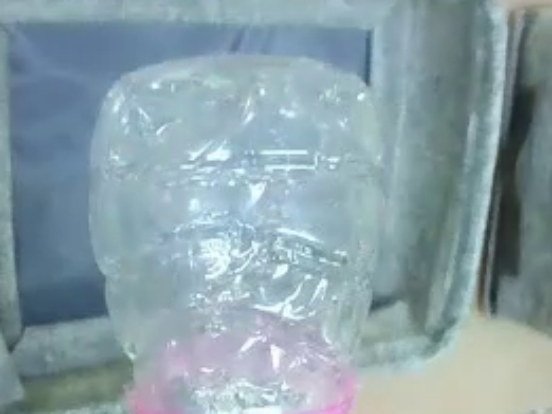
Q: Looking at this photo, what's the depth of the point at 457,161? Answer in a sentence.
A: The point at 457,161 lies at roughly 438 mm from the camera.
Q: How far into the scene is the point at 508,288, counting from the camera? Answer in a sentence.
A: In camera coordinates, the point at 508,288 has a depth of 528 mm.
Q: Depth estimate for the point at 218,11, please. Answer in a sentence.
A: The distance between the lens and the point at 218,11 is 401 mm.
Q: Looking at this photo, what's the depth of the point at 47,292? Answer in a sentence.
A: The range from the camera to the point at 47,292 is 386 mm.
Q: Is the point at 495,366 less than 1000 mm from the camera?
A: yep
